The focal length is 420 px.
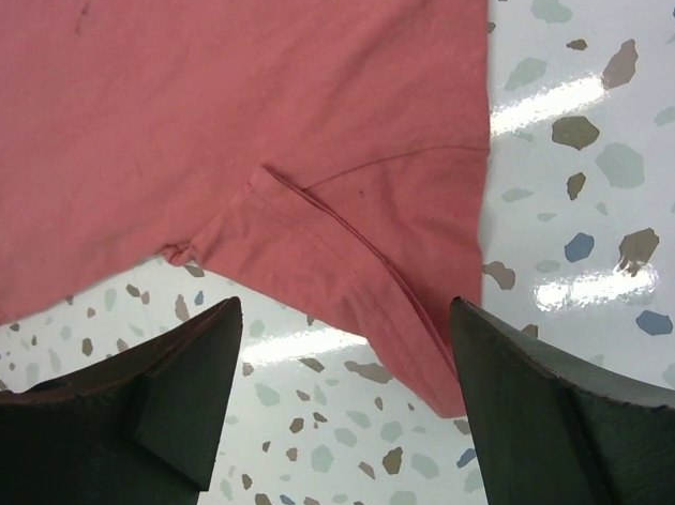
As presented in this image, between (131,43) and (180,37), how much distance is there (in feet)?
0.14

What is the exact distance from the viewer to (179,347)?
0.10 meters

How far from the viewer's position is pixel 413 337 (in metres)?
0.23

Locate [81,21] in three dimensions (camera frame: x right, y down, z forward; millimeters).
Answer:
(-182, -165, 304)

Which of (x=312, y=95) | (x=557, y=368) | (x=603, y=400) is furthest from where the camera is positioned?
(x=312, y=95)

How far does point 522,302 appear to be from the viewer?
8.78 inches

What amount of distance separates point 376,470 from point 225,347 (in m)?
0.19

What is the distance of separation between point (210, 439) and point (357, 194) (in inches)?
6.49

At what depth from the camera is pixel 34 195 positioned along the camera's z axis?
1.134ft

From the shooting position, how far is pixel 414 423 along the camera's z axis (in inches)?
10.01

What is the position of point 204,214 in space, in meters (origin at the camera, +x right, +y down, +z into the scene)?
(-0.091, -0.026, 0.289)

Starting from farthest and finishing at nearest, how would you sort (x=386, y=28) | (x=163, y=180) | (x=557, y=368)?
(x=163, y=180)
(x=386, y=28)
(x=557, y=368)

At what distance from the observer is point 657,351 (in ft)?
0.67

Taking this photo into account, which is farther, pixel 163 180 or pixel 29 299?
pixel 29 299

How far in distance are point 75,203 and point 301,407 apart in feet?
0.77

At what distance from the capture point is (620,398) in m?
0.06

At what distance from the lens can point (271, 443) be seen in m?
0.29

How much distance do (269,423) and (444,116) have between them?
22.9 centimetres

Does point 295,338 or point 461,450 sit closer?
point 461,450

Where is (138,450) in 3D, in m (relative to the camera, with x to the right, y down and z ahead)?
(-0.036, 0.036, 0.077)

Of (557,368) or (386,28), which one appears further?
(386,28)

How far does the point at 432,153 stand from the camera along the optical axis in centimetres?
23.0

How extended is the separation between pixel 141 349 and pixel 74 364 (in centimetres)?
32.2
